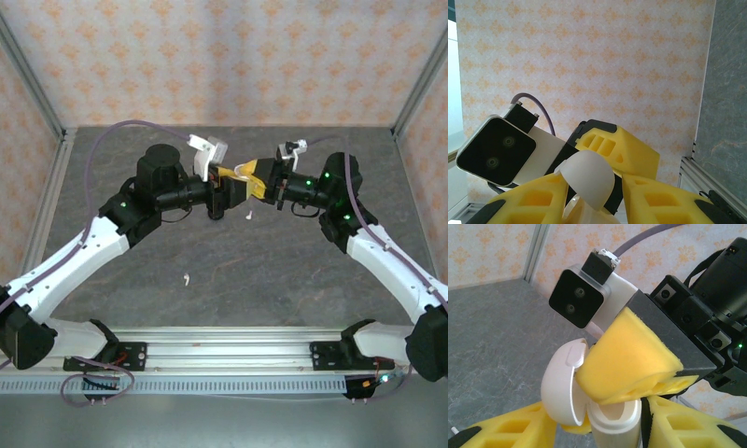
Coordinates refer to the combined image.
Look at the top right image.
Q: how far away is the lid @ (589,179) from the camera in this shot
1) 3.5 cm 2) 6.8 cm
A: 2)
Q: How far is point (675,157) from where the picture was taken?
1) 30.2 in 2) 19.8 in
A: 1)
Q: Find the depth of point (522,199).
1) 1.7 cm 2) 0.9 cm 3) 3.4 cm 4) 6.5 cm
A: 4)
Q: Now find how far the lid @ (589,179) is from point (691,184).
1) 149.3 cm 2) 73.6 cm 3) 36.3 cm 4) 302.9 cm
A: 2)
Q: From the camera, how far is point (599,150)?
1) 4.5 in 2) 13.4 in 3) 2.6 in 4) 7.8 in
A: 1)
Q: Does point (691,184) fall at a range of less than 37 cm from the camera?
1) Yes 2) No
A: 2)
